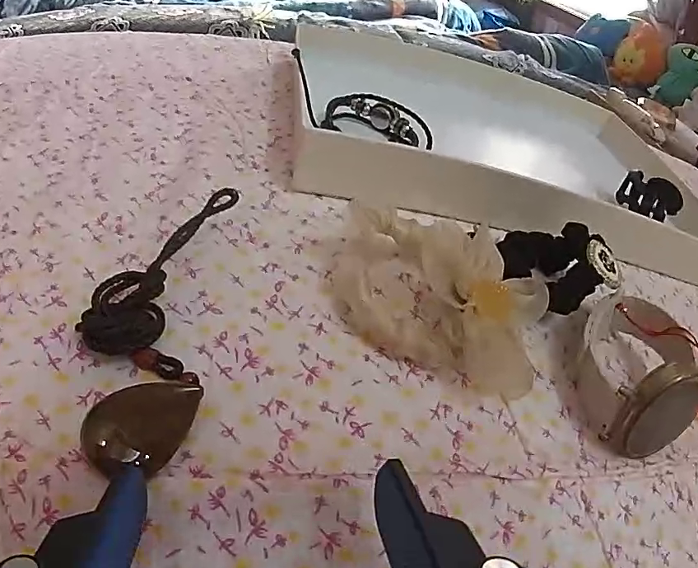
**camera to point (472, 21) distance pls
[centimetres] No need to be exact. Number only.**
145

**At what distance from the camera does point (238, 227) appear? [centimetres] No need to be exact. Number only.**
22

**how far is it point (624, 328) to point (223, 356)
[centimetres] No need to be exact. Number only.**
18

**Please tell me the depth of point (631, 440) as seen from the camera. [centimetres] No need to be exact. Number only.**
16

